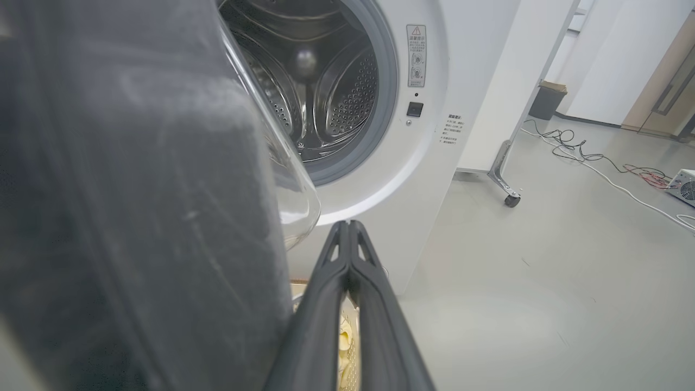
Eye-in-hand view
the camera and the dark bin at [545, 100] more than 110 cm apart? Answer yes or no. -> yes
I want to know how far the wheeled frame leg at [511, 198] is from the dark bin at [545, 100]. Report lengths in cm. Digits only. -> 234.0
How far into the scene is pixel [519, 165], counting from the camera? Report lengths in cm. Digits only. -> 154.4
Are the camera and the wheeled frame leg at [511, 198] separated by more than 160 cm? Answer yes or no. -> no
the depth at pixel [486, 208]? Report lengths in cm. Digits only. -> 110.2
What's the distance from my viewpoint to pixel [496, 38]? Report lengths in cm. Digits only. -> 34.6
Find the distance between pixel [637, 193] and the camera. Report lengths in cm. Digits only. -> 143.9
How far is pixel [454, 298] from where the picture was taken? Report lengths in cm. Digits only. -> 70.4
